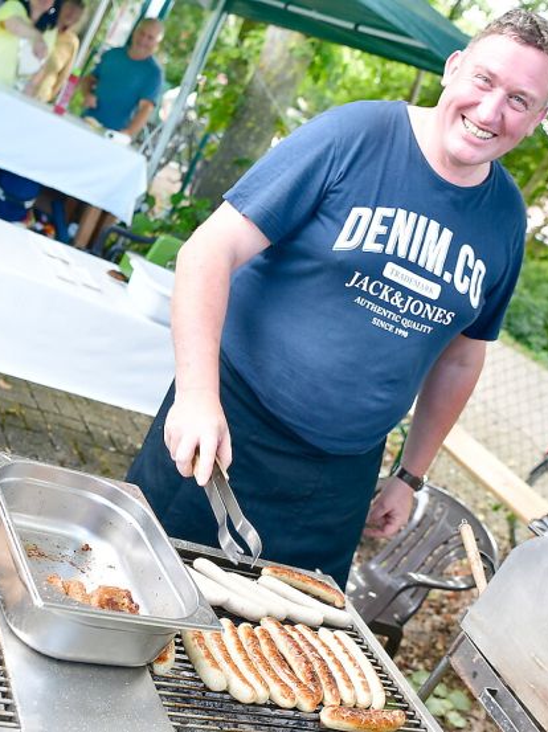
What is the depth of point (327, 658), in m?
2.045
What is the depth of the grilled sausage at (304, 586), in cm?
235.4
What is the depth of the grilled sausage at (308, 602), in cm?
228.1
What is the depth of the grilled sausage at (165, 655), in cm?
179.7
